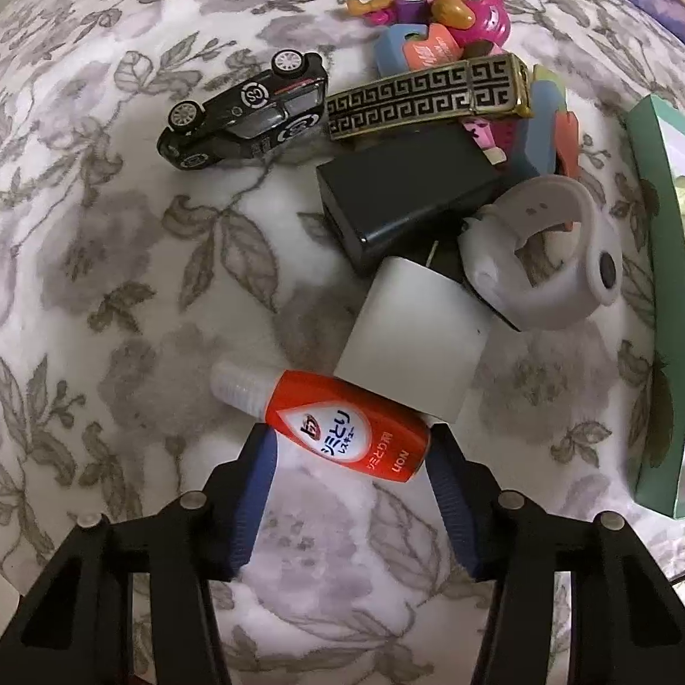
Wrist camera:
So how far is the black box at [408, 190] from the gold patterned strap at [426, 96]? Use a full sentence. Answer: The Euclidean distance from the black box to the gold patterned strap measures 0.039 m.
what is distance of the white block to the camera
Use a full sentence. Answer: The white block has a depth from the camera of 0.105 m.
The white block — how wide is it in reality? Tell me briefly. Answer: The white block is roughly 0.040 m across.
